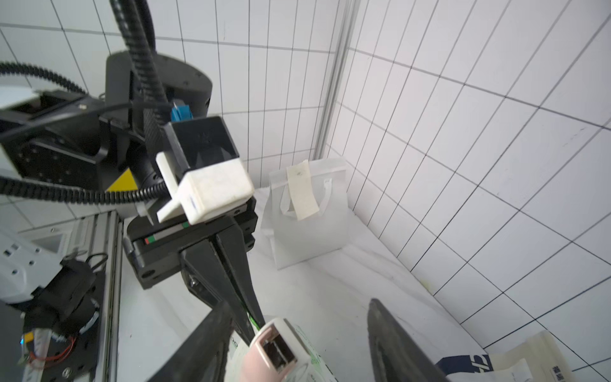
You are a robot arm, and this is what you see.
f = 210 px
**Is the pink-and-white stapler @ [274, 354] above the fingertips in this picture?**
No.

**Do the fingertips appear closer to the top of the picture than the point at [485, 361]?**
Yes.

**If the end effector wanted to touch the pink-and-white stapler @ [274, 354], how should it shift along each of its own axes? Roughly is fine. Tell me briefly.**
That's 0.01 m left, 0.05 m down and 0.01 m forward.

